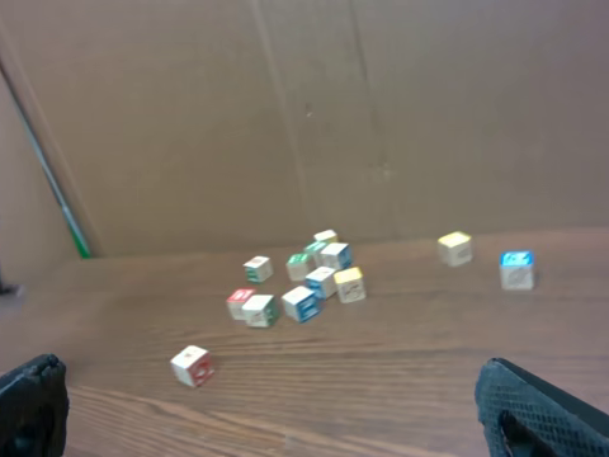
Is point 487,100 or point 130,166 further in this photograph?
point 130,166

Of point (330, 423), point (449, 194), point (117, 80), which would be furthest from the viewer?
point (117, 80)

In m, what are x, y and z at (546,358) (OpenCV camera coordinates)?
(0.203, 0.109, 0.355)

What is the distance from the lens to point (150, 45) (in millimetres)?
699

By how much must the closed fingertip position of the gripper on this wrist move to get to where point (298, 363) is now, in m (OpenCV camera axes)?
(-0.001, 0.106, 0.335)

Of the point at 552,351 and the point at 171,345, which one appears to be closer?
the point at 552,351

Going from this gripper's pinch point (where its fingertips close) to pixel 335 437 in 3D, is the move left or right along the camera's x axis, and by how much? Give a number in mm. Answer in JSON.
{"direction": "right", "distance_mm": 30}

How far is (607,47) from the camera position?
1.523 ft

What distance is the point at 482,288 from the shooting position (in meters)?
0.47

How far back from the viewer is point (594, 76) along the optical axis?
47.9 cm

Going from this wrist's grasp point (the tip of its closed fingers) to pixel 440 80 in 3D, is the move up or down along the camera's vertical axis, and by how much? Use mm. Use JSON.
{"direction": "up", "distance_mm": 226}

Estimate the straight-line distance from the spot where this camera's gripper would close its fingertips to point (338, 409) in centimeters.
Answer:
29.3

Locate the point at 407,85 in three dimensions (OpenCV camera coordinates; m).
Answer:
(0.138, -0.192, 0.560)

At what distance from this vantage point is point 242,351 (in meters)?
0.47

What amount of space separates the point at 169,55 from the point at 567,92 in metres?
0.59

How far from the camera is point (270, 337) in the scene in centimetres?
48.7

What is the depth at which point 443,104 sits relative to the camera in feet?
1.81

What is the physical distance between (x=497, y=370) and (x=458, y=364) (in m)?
0.31

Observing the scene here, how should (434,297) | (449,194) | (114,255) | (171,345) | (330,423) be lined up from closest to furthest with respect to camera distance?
(330,423), (434,297), (171,345), (449,194), (114,255)

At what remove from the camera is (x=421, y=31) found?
52.5 centimetres

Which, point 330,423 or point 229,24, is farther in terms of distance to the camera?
point 229,24

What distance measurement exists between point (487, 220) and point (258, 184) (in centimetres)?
37.6

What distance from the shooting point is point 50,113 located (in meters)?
0.89

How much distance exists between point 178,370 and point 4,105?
0.87 meters

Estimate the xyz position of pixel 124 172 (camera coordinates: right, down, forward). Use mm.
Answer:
(-387, -122, 865)

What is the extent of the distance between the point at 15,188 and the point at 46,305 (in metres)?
0.36

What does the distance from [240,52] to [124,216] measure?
1.628 feet
